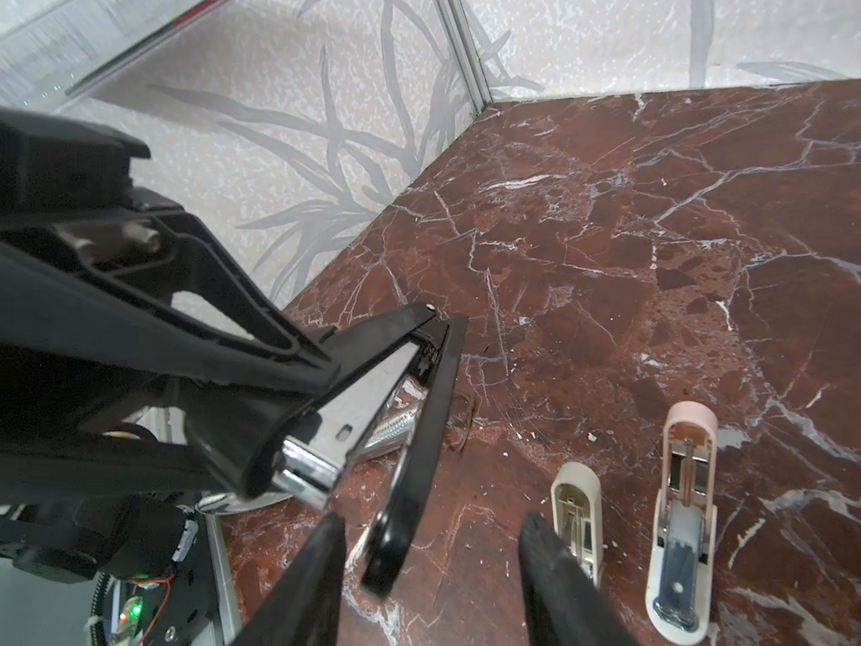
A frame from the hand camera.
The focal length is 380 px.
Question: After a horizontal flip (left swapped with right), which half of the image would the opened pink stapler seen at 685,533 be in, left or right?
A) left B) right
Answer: A

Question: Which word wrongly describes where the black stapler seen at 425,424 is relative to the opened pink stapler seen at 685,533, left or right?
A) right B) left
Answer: A

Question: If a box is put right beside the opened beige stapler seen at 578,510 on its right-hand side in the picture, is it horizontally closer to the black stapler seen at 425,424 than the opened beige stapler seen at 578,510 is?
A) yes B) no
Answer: B

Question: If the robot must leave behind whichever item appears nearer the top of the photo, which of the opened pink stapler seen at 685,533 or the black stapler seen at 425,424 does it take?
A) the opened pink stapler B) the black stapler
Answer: A

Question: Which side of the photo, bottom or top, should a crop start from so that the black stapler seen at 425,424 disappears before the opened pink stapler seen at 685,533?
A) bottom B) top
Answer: B

